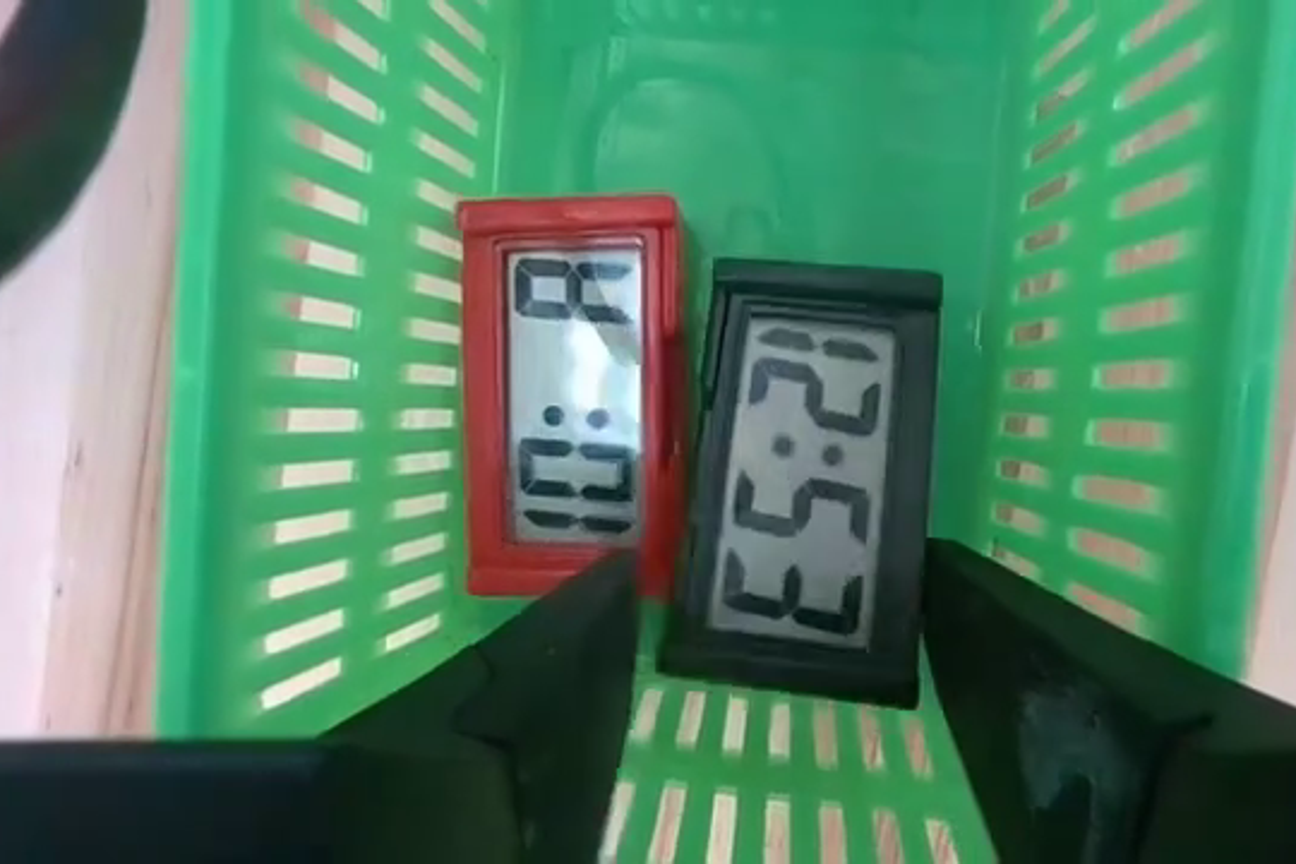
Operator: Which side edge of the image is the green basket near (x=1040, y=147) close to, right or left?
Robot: right
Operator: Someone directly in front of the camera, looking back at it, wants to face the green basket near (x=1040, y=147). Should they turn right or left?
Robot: left
